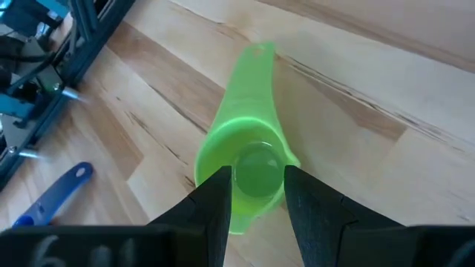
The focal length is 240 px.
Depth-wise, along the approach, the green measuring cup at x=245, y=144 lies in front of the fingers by 5.0cm.
